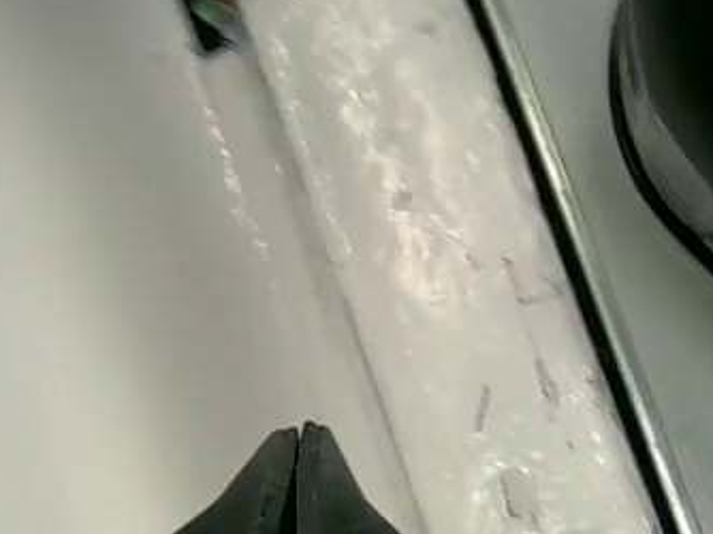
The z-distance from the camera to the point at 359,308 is 355mm.
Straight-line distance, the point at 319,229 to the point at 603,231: 115mm.
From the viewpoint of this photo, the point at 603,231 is 328mm away.
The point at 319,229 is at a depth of 361mm.
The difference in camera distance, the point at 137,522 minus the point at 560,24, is 53mm.
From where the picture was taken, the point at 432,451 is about 343mm away.
